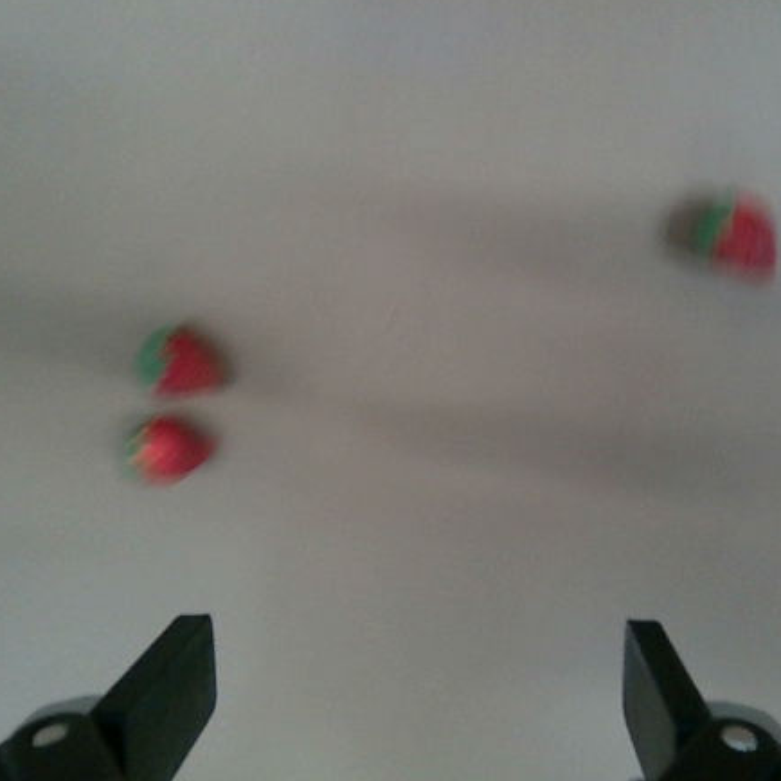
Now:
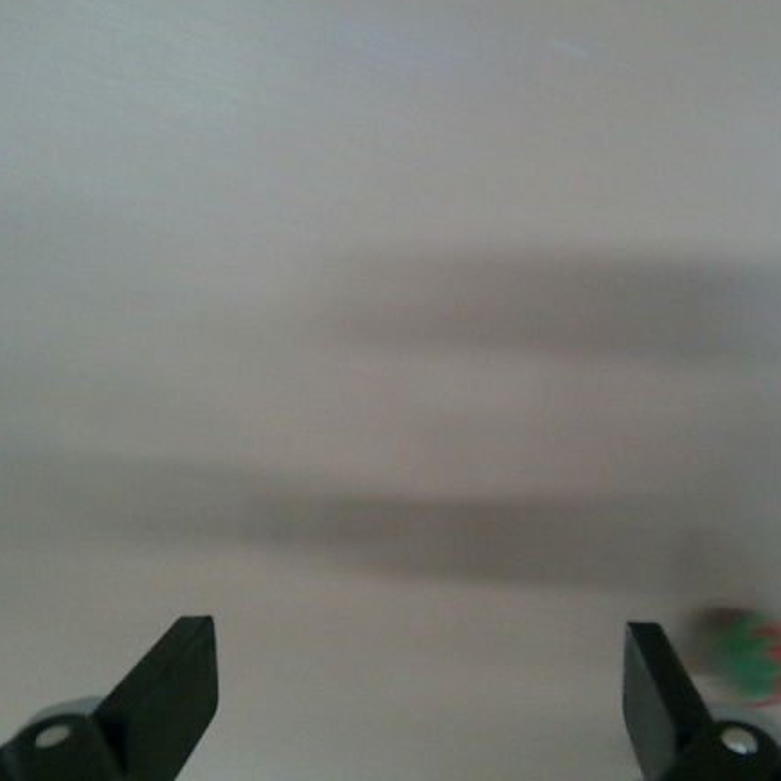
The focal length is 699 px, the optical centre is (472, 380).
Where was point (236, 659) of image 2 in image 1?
out of view
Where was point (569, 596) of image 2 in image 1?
[35, 314]
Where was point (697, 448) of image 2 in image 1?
[123, 193]
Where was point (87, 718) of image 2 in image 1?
on the gripper
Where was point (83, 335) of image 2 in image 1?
out of view
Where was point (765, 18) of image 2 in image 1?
out of view
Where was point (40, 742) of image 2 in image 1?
on the gripper
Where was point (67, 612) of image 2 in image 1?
out of view
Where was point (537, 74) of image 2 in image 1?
out of view
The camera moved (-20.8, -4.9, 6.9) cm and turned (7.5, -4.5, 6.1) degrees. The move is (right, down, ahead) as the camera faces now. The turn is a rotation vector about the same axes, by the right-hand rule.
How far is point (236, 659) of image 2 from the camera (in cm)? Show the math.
In image 1: out of view, so can't triangulate
Depth ≈ 26.4 cm
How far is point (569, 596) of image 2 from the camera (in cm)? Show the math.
In image 1: (35, 314)
Lens distortion: small
With the camera's turn undone = (35, 314) rotated by (-7.5, 4.5, -6.1) degrees = (108, 448)
Shift in x = 108 - 569 = -461 px
Pixels from centre = 108 - 472 = -364 px
Depth = (focal length * move right - pixels from centre * move ahead) / shift = (699 * (-20.8) - (-364) * 6.9) / (-461) = (-14539.2 - (-2511.6)) / (-461) = -12027.6 / (-461) = 26.1 cm
